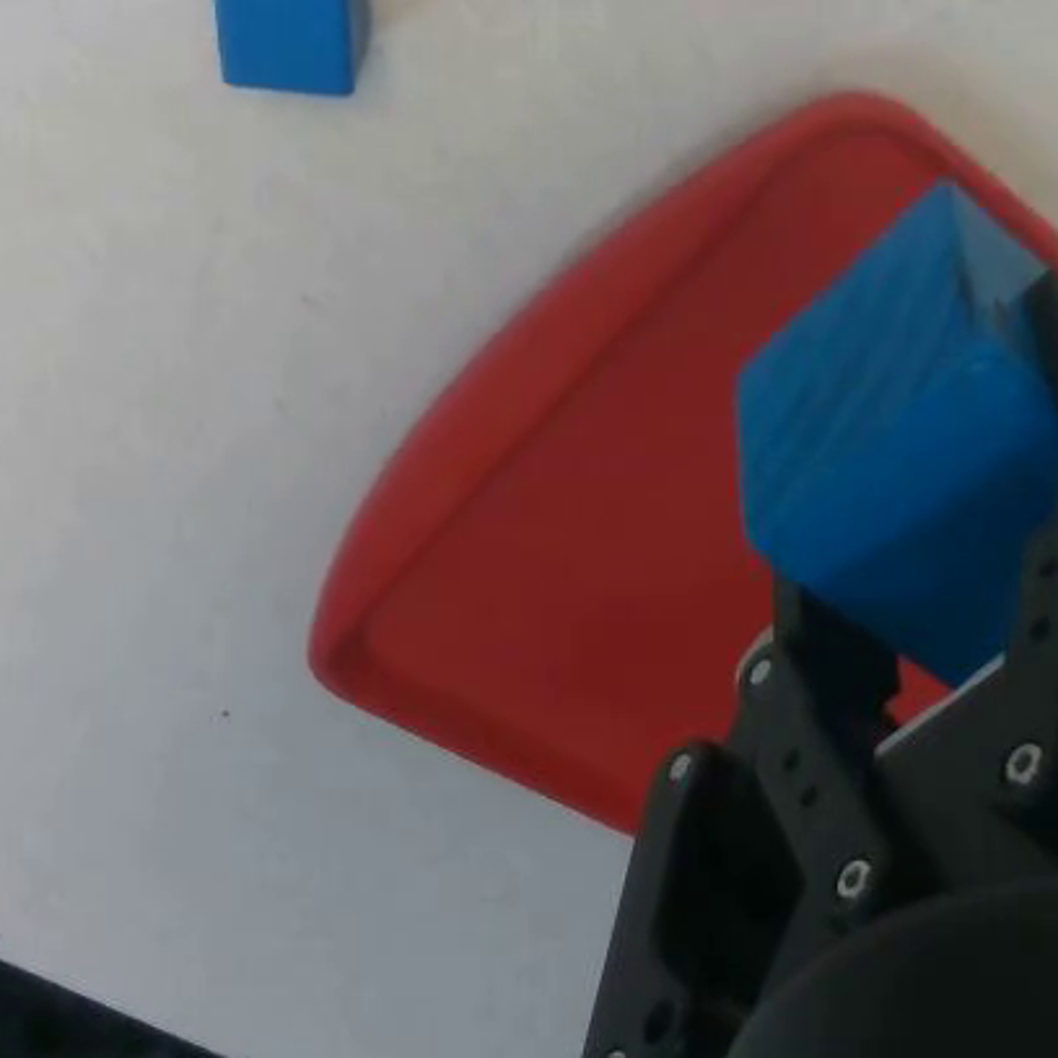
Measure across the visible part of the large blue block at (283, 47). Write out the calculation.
True span ≈ 3.0 cm
Endpoints: (221, 47), (364, 47)
Apparent span = 364 - 221 = 143 px
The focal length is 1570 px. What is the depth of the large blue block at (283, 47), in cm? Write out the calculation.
Depth = focal length × true span / apparent span = 1570 × 3.0 / 143 = 32.9 cm
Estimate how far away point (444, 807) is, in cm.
57.1
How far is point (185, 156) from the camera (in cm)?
38.8
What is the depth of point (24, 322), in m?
0.418
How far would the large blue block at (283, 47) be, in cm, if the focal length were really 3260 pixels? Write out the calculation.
Depth = focal length × true span / apparent span = 3260 × 3.0 / 143 = 68.4 cm
